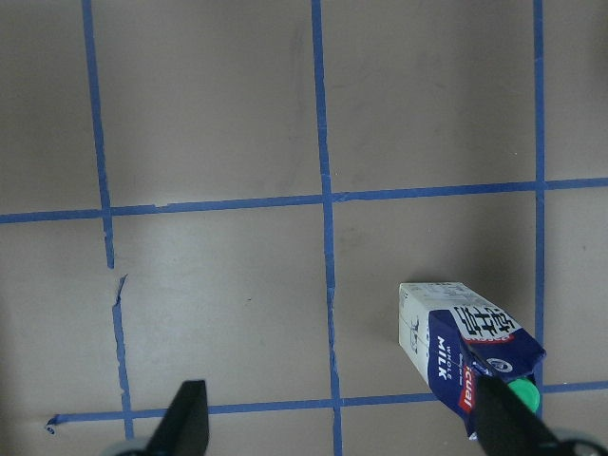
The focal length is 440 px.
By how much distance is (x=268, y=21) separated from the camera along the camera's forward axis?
0.47 metres

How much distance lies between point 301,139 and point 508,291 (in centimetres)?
29.1

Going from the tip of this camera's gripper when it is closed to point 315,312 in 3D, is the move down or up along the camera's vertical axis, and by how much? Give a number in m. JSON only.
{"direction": "down", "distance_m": 0.038}

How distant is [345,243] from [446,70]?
0.708 ft

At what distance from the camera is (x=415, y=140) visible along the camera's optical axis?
48.3 centimetres

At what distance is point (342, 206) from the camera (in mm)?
490

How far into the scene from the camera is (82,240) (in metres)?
0.49

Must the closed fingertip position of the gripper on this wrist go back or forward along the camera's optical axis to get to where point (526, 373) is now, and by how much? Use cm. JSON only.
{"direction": "forward", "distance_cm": 15.3}

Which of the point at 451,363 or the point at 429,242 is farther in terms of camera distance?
the point at 429,242

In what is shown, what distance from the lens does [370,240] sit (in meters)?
0.49

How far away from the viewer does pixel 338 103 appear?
1.566 feet

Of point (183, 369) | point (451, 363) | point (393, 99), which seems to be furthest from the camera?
point (183, 369)

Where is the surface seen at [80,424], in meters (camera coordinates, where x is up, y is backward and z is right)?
(-0.230, -0.516, -0.265)

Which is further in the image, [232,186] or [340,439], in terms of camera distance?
[340,439]

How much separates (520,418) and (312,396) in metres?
0.43

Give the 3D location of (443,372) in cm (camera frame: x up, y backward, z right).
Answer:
(-12.2, -37.2, 11.6)

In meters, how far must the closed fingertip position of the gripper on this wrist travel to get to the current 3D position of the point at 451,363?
0.23

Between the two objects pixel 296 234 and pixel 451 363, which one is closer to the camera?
pixel 451 363

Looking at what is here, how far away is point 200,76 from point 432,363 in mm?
370

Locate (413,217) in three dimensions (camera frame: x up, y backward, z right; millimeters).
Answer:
(12, -492, 120)

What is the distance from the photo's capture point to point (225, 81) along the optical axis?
47.4cm

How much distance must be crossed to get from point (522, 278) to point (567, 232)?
7.2 cm

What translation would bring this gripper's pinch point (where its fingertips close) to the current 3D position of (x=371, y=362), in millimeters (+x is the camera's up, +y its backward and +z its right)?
(-98, -351, 64)

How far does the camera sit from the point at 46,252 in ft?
1.62

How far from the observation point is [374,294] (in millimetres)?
502

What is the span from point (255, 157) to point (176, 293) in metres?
0.18

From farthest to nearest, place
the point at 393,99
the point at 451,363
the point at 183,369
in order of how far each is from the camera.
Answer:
the point at 183,369, the point at 393,99, the point at 451,363
